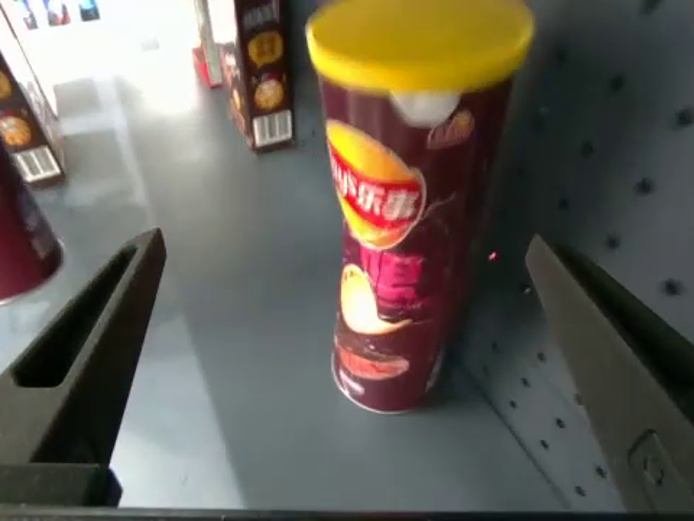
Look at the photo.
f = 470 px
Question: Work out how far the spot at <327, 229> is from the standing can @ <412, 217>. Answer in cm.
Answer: Approximately 23.4 cm

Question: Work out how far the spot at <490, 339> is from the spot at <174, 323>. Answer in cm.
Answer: Approximately 20.9 cm

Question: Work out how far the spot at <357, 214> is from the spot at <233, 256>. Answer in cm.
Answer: Approximately 21.2 cm

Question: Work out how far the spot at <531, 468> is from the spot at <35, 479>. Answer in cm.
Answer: Approximately 27.4 cm

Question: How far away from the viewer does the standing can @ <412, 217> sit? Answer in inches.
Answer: Approximately 6.6 in

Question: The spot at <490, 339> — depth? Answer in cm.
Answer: Approximately 27.5 cm

